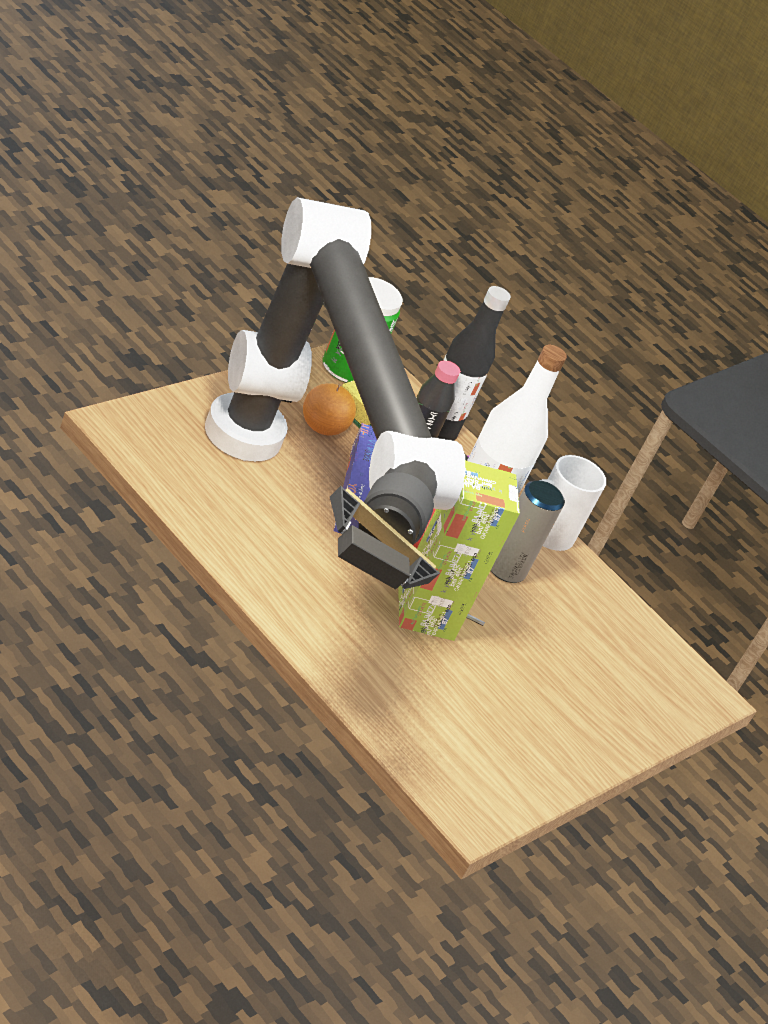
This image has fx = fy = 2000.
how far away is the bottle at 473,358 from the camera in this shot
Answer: 2.59 m.
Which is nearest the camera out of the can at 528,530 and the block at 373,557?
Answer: The block.
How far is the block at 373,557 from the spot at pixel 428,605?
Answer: 0.34 m.
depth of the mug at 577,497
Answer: 2.53 m.
